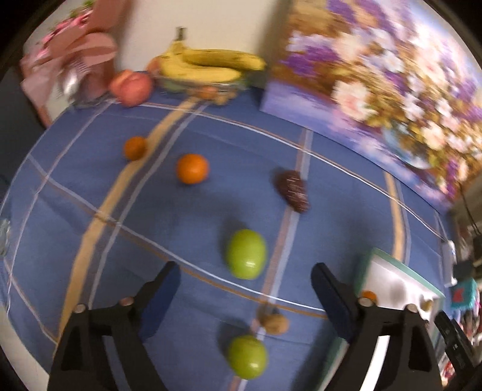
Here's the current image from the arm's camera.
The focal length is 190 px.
**Using column numbers that increase to the right, is the column of the peach the bigger number compared with the small brown fruit at <274, 323>?**
no

**Imagine a barrier running down the right edge of the frame. Which would be nearer to it sideways, the green fruit at <247, 254> or the peach?**
the green fruit

**If you scatter-plot the objects' pixel coordinates on matplotlib's default y-up axes without inverting them, which of the dark brown fruit at <292, 191> or the peach is plotted lower?**
the peach

